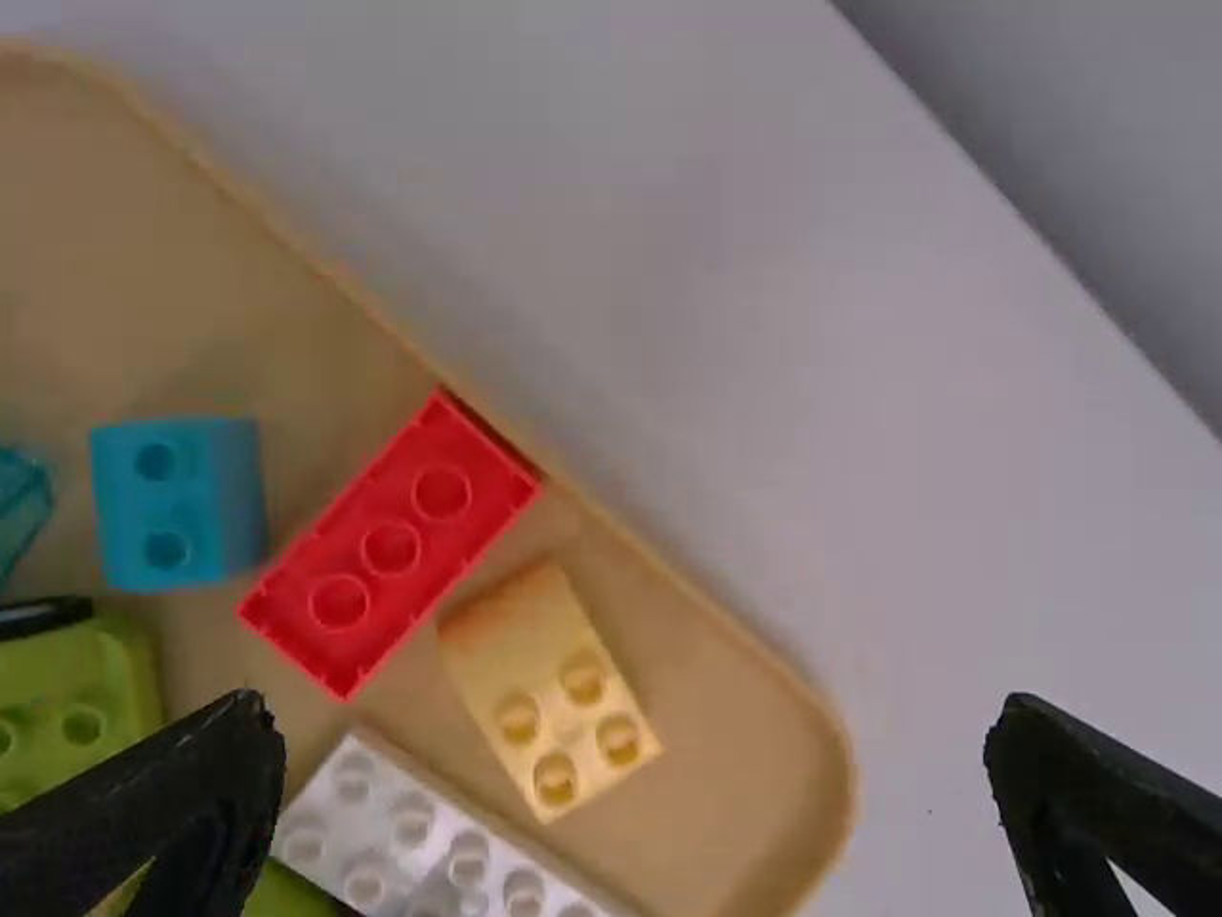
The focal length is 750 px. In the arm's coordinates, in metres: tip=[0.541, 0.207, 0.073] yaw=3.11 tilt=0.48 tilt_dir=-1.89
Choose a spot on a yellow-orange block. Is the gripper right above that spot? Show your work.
Yellow-orange block: pixel (550, 694)
Where the gripper would land: (580, 616)
Error right in the picture ~ -0.006 m
Error up in the picture ~ -0.017 m
Picture right, in the arm's axes = (cos(yaw), sin(yaw)) = (cos(3.11), sin(3.11)) = (-1.000, 0.032)
Picture up, in the arm's axes = (-sin(yaw), cos(yaw)) = (-0.032, -1.000)
Move = error right * picture right + error up * picture up = -0.006 * (-1.000, 0.032) + (-0.017) * (-0.032, -1.000) = (0.007, 0.017) m
Goal = tip + move = (0.541, 0.207) + (0.007, 0.017) = (0.548, 0.224) m
Length of the move = sqrt(0.007**2 + 0.017**2) = 0.018 m
Lined up (within 0.02 m)? 0.018 < 0.02, so yes
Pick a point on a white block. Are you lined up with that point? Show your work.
White block: pixel (430, 841)
Where the gripper would land: (580, 616)
Error right in the picture ~ -0.034 m
Error up in the picture ~ -0.052 m
Picture right, in the arm's axes = (cos(yaw), sin(yaw)) = (cos(3.11), sin(3.11)) = (-1.000, 0.032)
Picture up, in the arm's axes = (-sin(yaw), cos(yaw)) = (-0.032, -1.000)
Move = error right * picture right + error up * picture up = -0.034 * (-1.000, 0.032) + (-0.052) * (-0.032, -1.000) = (0.036, 0.051) m
Goal = tip + move = (0.541, 0.207) + (0.036, 0.051) = (0.577, 0.258) m
Length of the move = sqrt(0.036**2 + 0.051**2) = 0.062 m
Lined up (within 0.02 m)? 0.062 >= 0.02, so no
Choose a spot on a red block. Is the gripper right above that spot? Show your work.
Red block: pixel (392, 545)
Where the gripper would land: (580, 616)
Error right in the picture ~ -0.042 m
Error up in the picture ~ 0.018 m
Picture right, in the arm's axes = (cos(yaw), sin(yaw)) = (cos(3.11), sin(3.11)) = (-1.000, 0.032)
Picture up, in the arm's axes = (-sin(yaw), cos(yaw)) = (-0.032, -1.000)
Move = error right * picture right + error up * picture up = -0.042 * (-1.000, 0.032) + 0.018 * (-0.032, -1.000) = (0.041, -0.019) m
Goal = tip + move = (0.541, 0.207) + (0.041, -0.019) = (0.582, 0.188) m
Length of the move = sqrt(0.041**2 + (-0.019)**2) = 0.045 m
Lined up (within 0.02 m)? 0.045 >= 0.02, so no
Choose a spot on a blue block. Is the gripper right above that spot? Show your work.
Blue block: pixel (178, 501)
Where the gripper would land: (580, 616)
Error right in the picture ~ -0.080 m
Error up in the picture ~ 0.028 m
Picture right, in the arm's axes = (cos(yaw), sin(yaw)) = (cos(3.11), sin(3.11)) = (-1.000, 0.032)
Picture up, in the arm's axes = (-sin(yaw), cos(yaw)) = (-0.032, -1.000)
Move = error right * picture right + error up * picture up = -0.080 * (-1.000, 0.032) + 0.028 * (-0.032, -1.000) = (0.079, -0.031) m
Goal = tip + move = (0.541, 0.207) + (0.079, -0.031) = (0.620, 0.176) m
Length of the move = sqrt(0.079**2 + (-0.031)**2) = 0.085 m
Lined up (within 0.02 m)? 0.085 >= 0.02, so no
